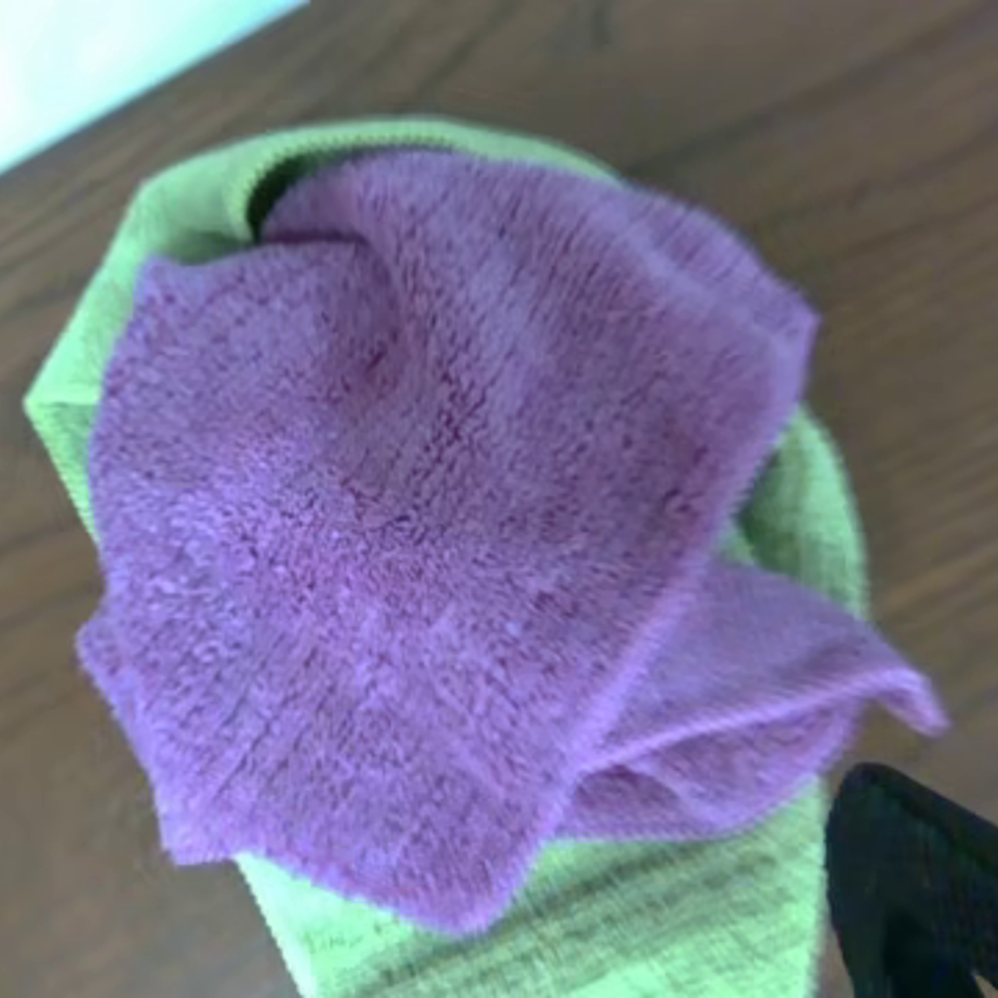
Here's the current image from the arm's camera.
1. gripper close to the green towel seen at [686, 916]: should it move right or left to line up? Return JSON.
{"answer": "right"}
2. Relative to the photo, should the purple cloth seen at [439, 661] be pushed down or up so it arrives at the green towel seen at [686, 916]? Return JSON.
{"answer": "down"}
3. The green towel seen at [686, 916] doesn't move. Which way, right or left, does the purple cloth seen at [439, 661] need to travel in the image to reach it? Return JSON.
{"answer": "right"}
